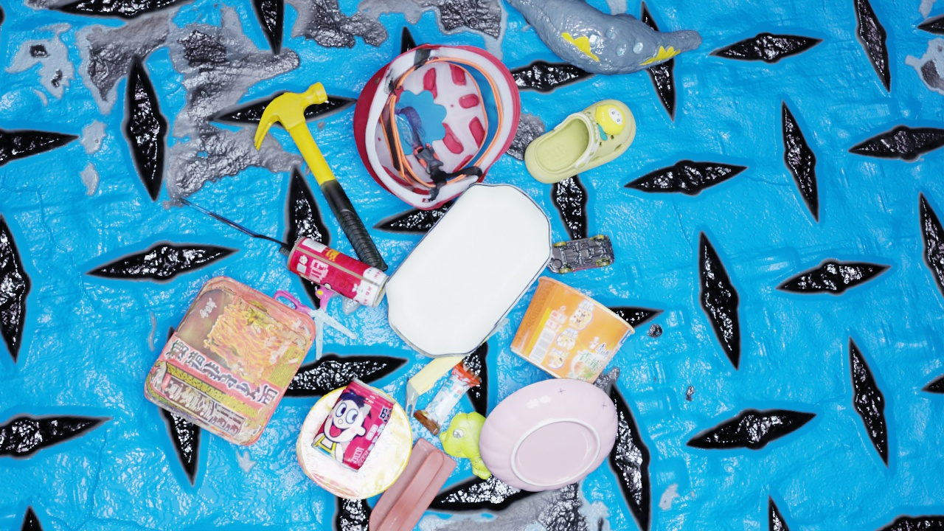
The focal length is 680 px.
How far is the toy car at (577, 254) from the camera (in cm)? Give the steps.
Opposite edges: (548, 264), (613, 251)
True size ≈ 9.9 cm
Apparent size = √((613 - 548)² + (264 - 251)²) = 66 px
Distance from the camera = focal length × true size / apparent size = 680 × 9.9 / 66 = 102.0 cm
